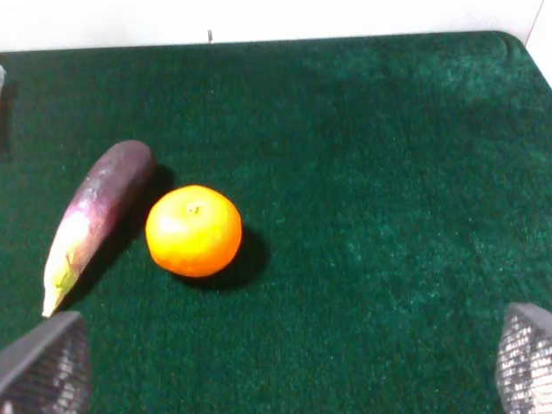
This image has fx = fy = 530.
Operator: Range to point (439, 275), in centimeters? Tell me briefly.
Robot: About 43.2 cm.
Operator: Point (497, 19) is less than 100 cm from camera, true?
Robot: Yes
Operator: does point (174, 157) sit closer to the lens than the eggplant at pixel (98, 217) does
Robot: No
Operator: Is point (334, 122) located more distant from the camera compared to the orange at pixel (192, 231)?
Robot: Yes
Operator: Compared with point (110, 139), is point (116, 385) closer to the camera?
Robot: Yes
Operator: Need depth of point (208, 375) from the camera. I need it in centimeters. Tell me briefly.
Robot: 37.9 cm, roughly.
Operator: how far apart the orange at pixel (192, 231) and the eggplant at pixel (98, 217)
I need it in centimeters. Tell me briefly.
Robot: Around 8.9 cm.
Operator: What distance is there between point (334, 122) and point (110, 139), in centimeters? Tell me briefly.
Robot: Roughly 22.9 cm.
